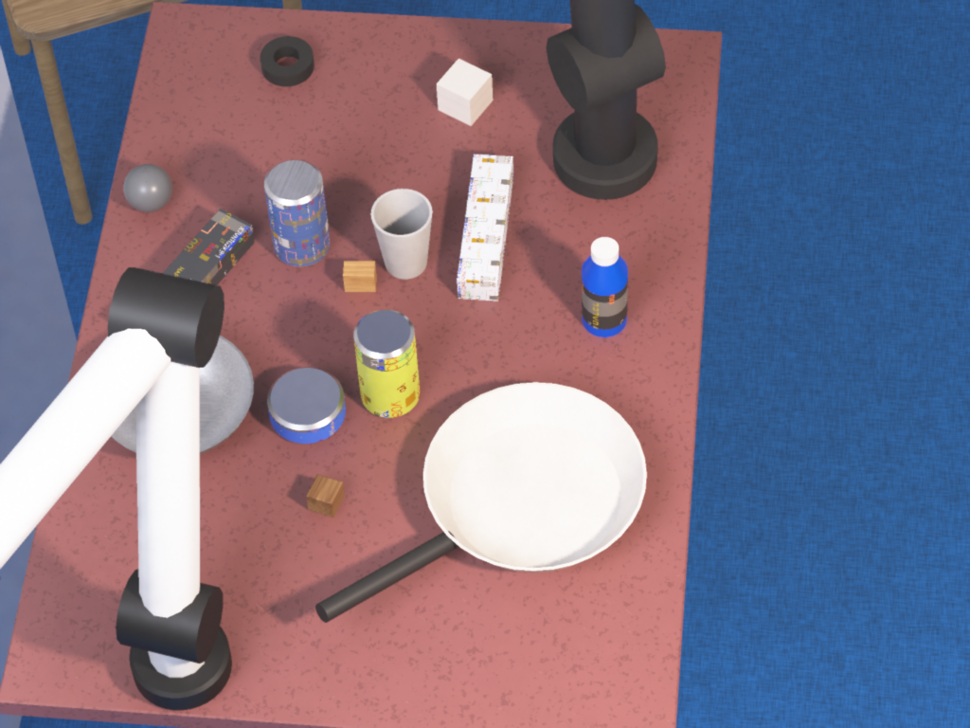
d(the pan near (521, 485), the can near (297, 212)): 40 centimeters
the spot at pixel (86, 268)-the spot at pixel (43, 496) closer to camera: The spot at pixel (43, 496)
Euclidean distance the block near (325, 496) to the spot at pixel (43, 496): 51 centimeters
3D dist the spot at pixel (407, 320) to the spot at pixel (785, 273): 142 centimeters
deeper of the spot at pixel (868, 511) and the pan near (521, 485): The spot at pixel (868, 511)
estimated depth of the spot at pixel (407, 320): 305 centimeters
